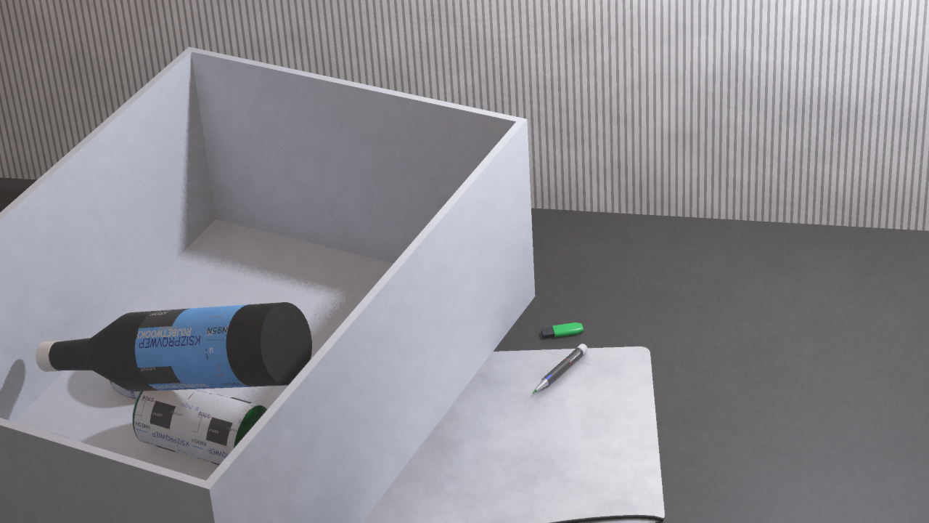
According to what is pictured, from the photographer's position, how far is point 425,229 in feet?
6.642

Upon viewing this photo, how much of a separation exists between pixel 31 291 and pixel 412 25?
546 mm

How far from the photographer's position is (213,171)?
240.4 centimetres

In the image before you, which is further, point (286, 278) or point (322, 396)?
point (286, 278)

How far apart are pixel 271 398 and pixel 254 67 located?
359 mm

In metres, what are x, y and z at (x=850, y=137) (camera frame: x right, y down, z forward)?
(0.427, -0.137, 2.406)

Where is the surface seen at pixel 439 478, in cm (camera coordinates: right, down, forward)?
(-2.4, 20.6, 207.1)

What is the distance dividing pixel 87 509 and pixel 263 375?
0.713 feet

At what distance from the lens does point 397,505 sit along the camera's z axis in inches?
80.45

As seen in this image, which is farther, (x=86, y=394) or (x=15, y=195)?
(x=15, y=195)

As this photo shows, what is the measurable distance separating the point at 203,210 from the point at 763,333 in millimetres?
639

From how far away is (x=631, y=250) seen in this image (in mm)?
2358

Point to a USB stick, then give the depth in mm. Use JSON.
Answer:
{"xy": [562, 330], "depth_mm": 2236}

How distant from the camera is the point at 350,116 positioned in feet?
7.438

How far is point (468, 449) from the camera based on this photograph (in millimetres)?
2103

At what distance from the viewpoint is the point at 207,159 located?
2399mm

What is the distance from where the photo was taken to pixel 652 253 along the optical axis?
2.350 meters

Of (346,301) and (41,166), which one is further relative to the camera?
(41,166)

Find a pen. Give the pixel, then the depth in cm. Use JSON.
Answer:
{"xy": [562, 367], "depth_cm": 218.4}
